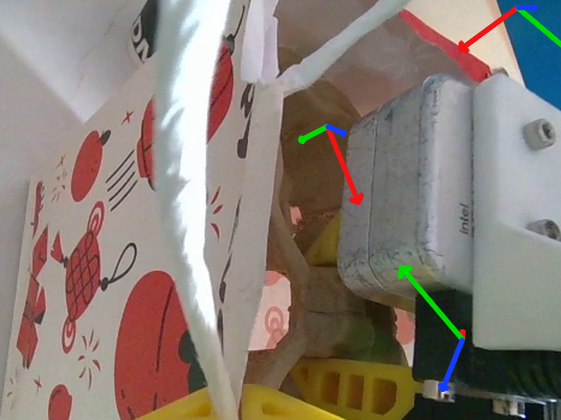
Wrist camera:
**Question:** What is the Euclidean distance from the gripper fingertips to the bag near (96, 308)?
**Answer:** 9.4 cm

